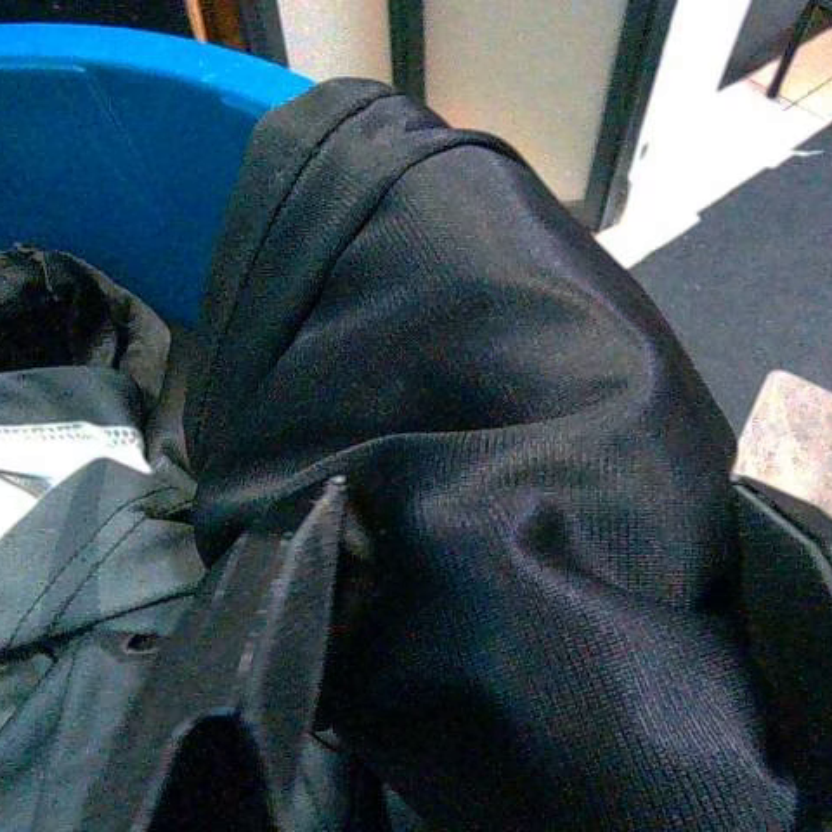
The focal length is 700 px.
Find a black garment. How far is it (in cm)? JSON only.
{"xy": [420, 333], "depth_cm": 11.8}
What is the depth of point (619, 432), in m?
0.102
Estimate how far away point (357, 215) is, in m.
0.128
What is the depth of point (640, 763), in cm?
7.8
